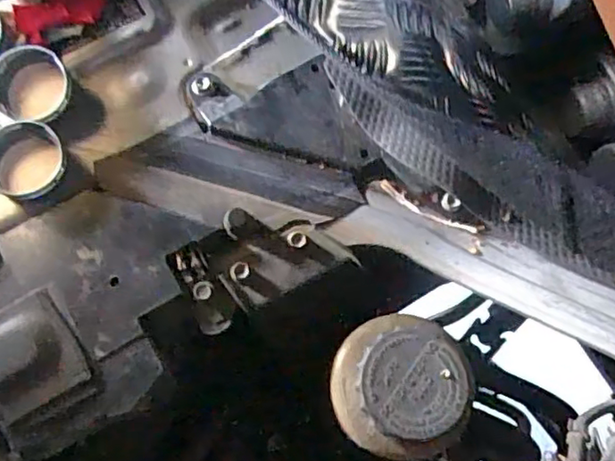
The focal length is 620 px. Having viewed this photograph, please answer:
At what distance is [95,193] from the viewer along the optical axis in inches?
15.50

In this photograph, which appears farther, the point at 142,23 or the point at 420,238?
the point at 142,23

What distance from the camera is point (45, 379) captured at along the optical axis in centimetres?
35.1

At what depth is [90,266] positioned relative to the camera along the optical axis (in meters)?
0.375

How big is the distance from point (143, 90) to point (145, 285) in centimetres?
14.1

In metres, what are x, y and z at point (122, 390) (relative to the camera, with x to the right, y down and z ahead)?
(-0.109, 0.094, 0.356)

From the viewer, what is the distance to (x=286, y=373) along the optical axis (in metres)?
0.499

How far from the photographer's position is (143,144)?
1.351ft

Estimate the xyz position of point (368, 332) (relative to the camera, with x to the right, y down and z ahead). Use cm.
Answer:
(3.8, 6.5, 39.1)

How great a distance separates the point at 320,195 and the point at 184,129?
0.103 meters

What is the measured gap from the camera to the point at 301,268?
389mm

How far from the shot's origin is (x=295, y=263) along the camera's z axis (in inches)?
15.33

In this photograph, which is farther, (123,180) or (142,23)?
(142,23)

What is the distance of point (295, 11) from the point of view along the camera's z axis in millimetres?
429

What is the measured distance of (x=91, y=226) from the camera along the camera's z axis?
0.384 metres

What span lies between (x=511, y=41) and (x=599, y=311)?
0.927ft

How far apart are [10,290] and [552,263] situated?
1.082 ft

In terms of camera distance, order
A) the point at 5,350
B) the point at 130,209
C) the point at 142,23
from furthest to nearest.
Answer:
the point at 142,23, the point at 130,209, the point at 5,350

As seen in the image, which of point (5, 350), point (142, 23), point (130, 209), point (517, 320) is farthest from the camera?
point (517, 320)

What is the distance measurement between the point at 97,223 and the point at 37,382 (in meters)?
0.103

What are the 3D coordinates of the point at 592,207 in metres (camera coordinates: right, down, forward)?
(0.159, -0.013, 0.354)

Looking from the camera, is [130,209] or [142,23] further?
[142,23]

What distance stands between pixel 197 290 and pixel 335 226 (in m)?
0.096
